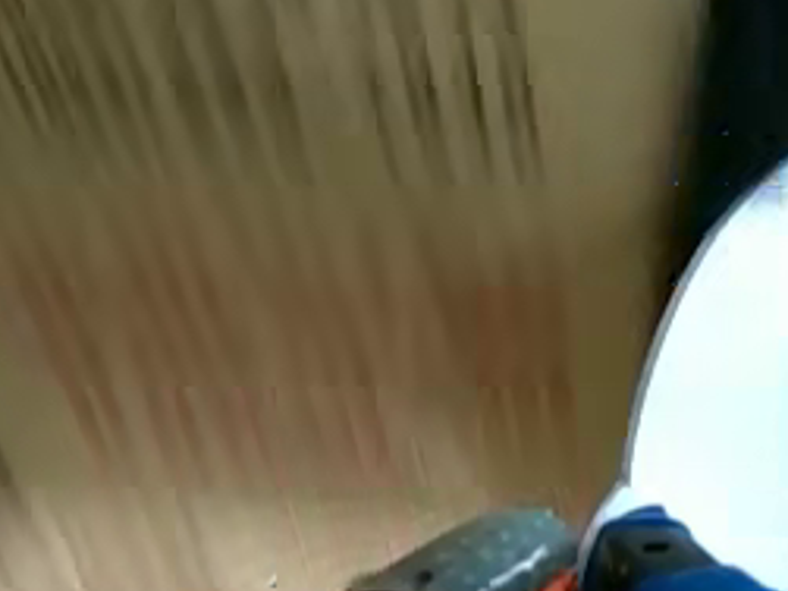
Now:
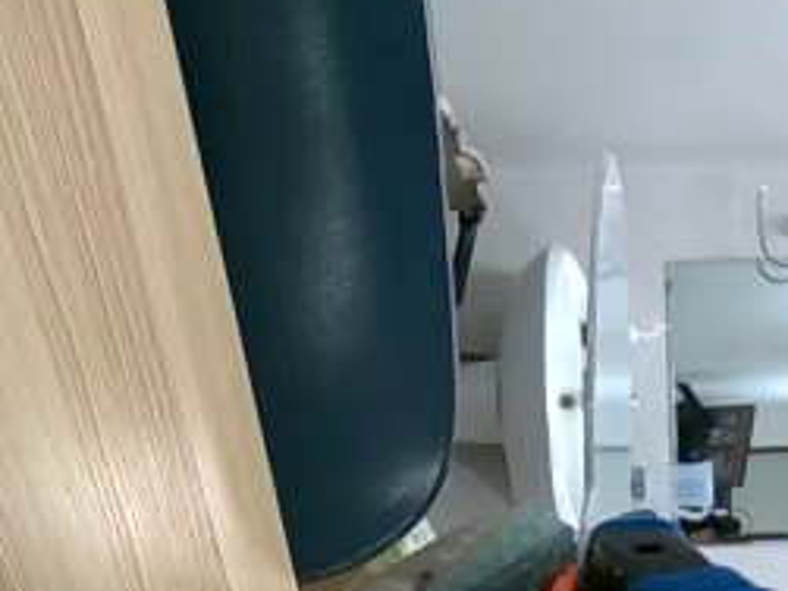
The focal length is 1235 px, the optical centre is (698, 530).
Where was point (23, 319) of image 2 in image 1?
out of view
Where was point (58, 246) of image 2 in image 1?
out of view
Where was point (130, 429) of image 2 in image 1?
out of view
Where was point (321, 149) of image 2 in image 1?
out of view
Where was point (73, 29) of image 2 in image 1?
out of view
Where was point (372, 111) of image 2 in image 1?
out of view
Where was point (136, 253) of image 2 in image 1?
out of view
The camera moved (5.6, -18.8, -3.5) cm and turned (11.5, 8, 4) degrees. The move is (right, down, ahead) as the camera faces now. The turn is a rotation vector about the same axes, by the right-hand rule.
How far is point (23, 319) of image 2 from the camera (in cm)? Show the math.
Same point in image 1: out of view, so can't triangulate
Estimated depth ≈ 33.4 cm
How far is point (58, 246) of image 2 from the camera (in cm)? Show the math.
Same point in image 1: out of view, so can't triangulate
Estimated depth ≈ 35.4 cm
